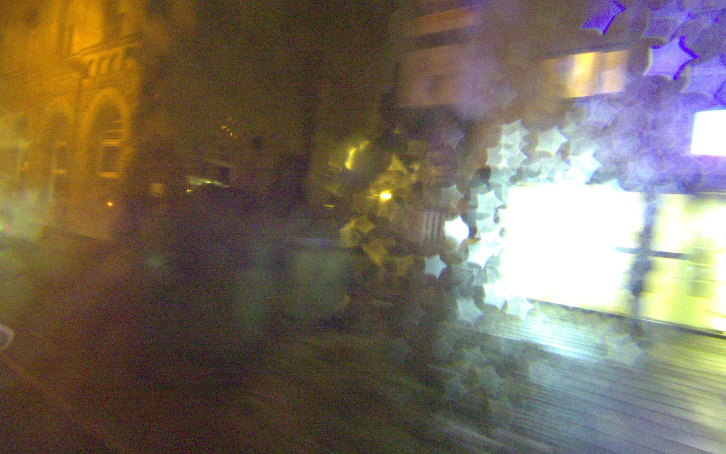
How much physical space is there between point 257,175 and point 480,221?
26.4 ft

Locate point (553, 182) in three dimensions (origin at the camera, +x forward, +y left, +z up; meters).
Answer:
(8.90, -4.52, 1.25)

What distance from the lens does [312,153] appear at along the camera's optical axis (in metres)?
15.2

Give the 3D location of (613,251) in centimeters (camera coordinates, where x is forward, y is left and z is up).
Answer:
(840, -561, -31)

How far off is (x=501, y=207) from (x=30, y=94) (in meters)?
16.8

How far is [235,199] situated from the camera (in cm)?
907

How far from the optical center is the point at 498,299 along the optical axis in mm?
9070

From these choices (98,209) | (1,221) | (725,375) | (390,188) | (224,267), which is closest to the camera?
(224,267)

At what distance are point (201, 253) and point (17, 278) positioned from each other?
213 inches

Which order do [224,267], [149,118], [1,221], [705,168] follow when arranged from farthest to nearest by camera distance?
[149,118], [1,221], [705,168], [224,267]

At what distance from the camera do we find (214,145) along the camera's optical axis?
1213 centimetres

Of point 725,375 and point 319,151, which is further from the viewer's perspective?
point 319,151

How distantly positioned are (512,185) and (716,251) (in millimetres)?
4213

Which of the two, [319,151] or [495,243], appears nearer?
[495,243]

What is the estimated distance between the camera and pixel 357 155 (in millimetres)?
17983

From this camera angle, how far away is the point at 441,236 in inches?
150

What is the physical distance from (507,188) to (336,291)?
6.36 m

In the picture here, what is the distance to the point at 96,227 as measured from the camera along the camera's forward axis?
10.6 m

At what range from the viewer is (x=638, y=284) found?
5890mm

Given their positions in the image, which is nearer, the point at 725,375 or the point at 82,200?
the point at 725,375

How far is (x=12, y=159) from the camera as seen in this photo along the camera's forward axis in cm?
1476

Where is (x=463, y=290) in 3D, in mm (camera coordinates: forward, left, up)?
(9919, -2637, -1356)

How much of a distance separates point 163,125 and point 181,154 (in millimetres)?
888
